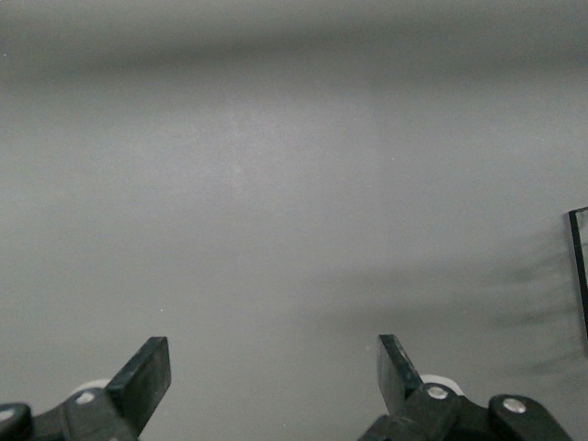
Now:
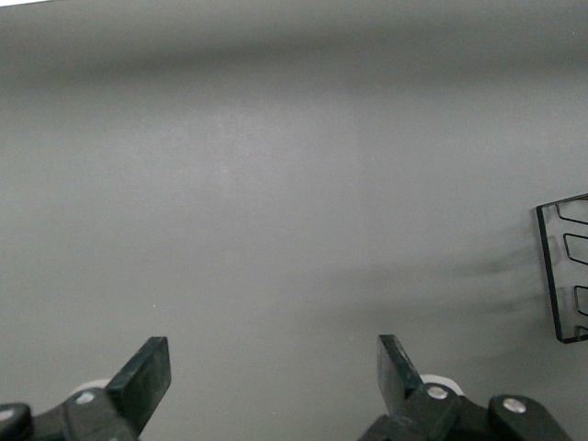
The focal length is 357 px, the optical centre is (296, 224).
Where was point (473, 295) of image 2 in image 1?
[499, 305]
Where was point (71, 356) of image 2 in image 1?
[75, 361]
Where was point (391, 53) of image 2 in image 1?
[415, 47]
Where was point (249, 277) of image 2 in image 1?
[261, 283]
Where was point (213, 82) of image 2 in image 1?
[226, 77]
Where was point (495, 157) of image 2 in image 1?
[525, 158]
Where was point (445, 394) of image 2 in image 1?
on the gripper
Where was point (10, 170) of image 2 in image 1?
[16, 168]
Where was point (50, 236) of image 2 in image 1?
[56, 237]
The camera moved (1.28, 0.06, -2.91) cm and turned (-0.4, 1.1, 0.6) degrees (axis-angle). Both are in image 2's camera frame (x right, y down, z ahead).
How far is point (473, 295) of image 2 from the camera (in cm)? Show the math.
Same point in image 1: (499, 305)
Lens distortion: small
Corrected for the turn = (499, 305) rotated by (0.4, -1.1, -0.6) degrees = (491, 299)
Disparity in x = 491 − 473 = 18 px
Pixels from centre = 491 − 296 = 195 px
Depth = (focal length × move right − pixels from centre × move ahead) / disparity = (357 × 1.28 − 195 × (-2.91)) / 18 = (456.96 − (-567.45)) / 18 = 1024.41 / 18 = 56.9 cm
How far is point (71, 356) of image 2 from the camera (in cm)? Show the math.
Same point in image 1: (75, 361)
Lens distortion: small
Corrected for the turn = (75, 361) rotated by (0.4, -1.1, -0.6) degrees = (67, 362)
Disparity in y = 362 − 356 = 6 px, too small to triangulate
Depth by eye ≈ 59.6 cm
